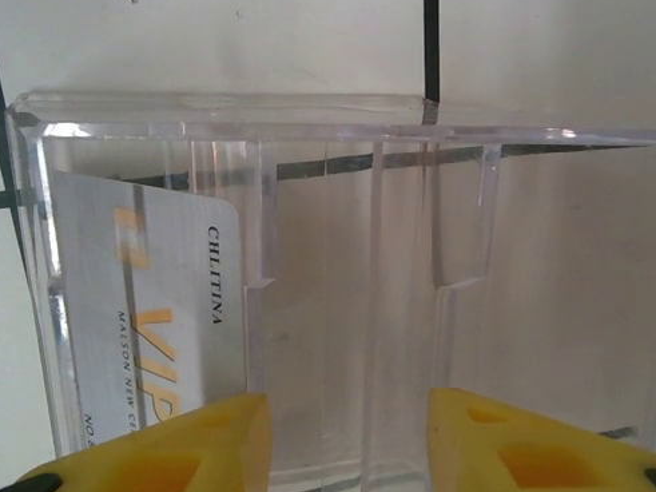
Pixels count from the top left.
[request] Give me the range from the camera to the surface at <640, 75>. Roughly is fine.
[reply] The depth is 14 centimetres.
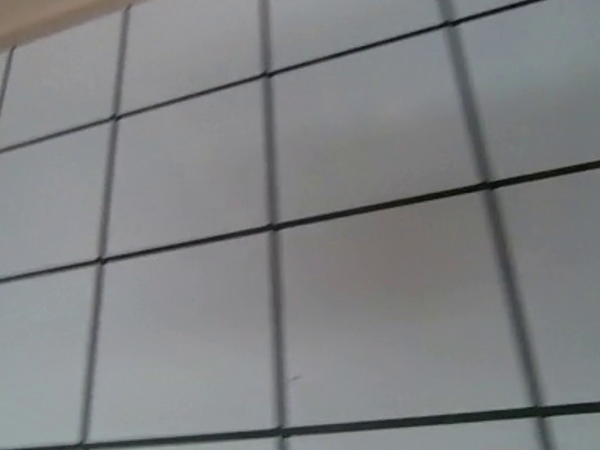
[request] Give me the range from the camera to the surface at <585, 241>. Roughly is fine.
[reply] The depth is 26 centimetres.
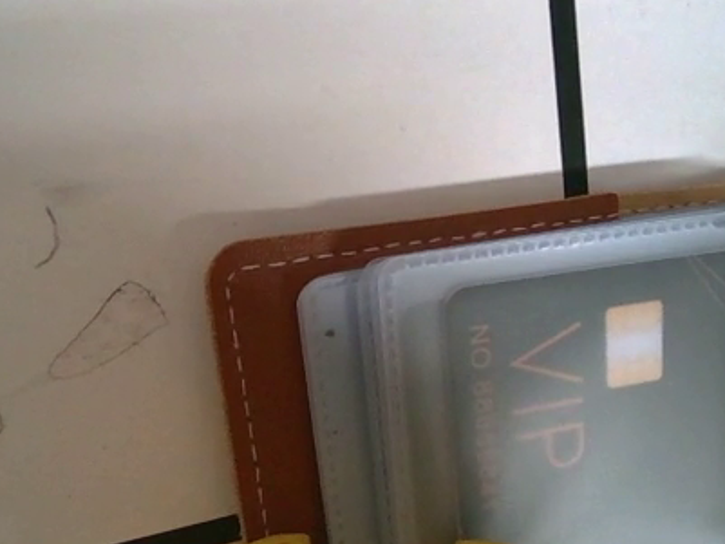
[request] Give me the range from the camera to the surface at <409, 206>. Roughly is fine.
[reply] The depth is 10 centimetres.
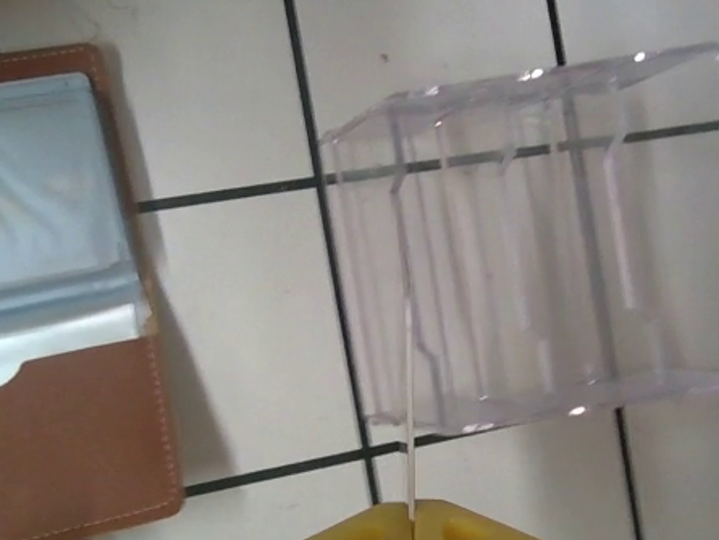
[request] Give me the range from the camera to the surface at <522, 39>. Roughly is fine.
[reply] The depth is 24 centimetres.
